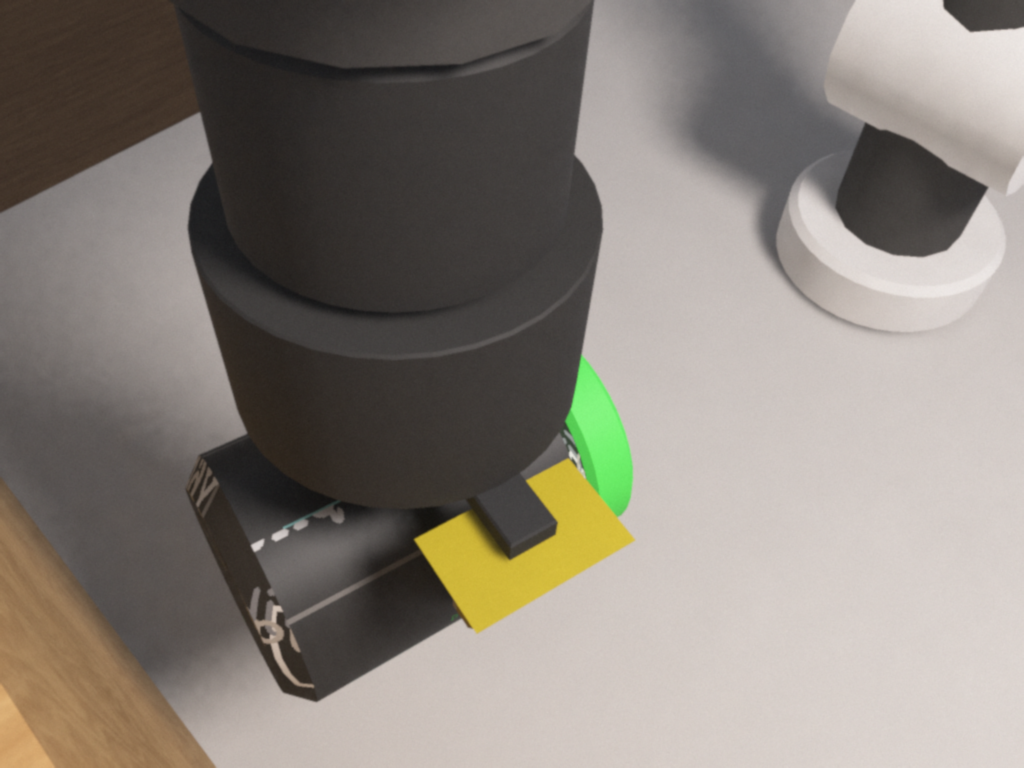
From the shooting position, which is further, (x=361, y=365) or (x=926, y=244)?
(x=926, y=244)

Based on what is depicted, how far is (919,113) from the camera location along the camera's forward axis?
15.50 inches

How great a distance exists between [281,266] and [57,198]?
0.45 meters

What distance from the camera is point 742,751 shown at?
35.3 cm

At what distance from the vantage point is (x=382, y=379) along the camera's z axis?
150 millimetres

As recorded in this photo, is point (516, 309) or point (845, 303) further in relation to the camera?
point (845, 303)

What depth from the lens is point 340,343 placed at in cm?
14.7

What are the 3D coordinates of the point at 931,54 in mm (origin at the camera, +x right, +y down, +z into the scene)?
(174, -137, 377)

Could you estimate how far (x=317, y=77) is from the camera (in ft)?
0.38

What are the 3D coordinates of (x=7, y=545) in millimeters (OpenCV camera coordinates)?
(-126, 40, 228)

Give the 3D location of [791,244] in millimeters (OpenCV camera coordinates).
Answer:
(149, -75, 485)

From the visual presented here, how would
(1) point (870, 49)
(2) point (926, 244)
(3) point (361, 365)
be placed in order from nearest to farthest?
(3) point (361, 365) → (1) point (870, 49) → (2) point (926, 244)

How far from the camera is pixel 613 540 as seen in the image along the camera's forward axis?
18.7 cm

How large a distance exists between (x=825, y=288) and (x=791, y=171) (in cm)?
11.2

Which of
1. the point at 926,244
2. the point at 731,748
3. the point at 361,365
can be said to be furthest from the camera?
the point at 926,244

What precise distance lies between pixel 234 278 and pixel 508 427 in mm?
56

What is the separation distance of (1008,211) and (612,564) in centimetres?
33.4

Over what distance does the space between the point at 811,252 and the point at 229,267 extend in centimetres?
37.6

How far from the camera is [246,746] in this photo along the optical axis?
0.35 m

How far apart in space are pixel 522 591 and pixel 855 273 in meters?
0.34

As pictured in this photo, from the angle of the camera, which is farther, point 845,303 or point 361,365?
point 845,303

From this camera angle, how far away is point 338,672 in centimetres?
21.4

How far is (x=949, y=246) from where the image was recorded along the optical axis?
463mm
